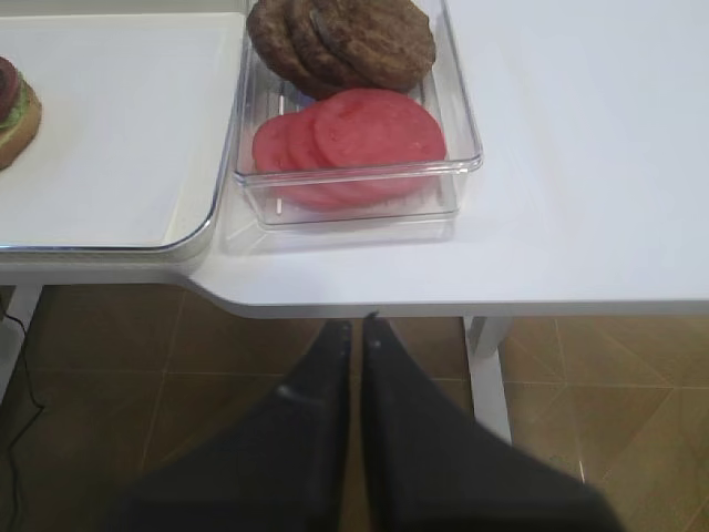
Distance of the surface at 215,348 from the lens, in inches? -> 47.0 inches
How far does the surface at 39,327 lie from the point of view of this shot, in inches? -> 48.8 inches
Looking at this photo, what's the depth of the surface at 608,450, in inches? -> 41.8 inches
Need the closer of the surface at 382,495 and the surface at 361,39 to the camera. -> the surface at 382,495
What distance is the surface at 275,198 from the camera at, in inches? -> 12.3 inches
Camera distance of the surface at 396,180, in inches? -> 11.8 inches
